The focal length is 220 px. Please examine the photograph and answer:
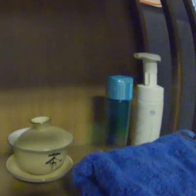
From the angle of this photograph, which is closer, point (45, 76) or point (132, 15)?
point (45, 76)

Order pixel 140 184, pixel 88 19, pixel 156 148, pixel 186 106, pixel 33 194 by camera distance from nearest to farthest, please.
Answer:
pixel 140 184, pixel 33 194, pixel 156 148, pixel 186 106, pixel 88 19

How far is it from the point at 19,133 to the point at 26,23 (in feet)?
0.649

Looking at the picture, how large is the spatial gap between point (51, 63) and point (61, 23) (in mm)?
82

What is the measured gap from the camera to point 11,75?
0.316 m

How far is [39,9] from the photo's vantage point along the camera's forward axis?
12.80 inches

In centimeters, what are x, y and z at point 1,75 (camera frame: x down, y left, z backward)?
(-4.4, 14.2, -30.9)

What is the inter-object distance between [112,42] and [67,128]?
19.6 centimetres

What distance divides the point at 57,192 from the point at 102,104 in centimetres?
21.0

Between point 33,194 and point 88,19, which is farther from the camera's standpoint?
point 88,19

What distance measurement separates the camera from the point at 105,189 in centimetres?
17.6

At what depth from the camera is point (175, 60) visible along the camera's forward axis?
0.331m

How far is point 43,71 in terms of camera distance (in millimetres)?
340

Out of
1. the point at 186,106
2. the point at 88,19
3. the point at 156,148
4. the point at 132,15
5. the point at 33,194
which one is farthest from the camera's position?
the point at 132,15

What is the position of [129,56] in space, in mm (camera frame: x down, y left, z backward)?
(-91, -65, -413)

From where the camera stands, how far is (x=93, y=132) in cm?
39.9

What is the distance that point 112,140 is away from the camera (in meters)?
0.337

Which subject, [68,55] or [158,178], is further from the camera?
[68,55]

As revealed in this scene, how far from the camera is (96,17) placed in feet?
1.224

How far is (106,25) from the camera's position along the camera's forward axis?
0.384 m

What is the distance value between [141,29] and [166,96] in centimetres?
14.4

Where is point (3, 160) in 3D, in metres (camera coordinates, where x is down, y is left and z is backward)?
(0.108, 0.142, -0.296)

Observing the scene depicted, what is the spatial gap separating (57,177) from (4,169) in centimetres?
8.7
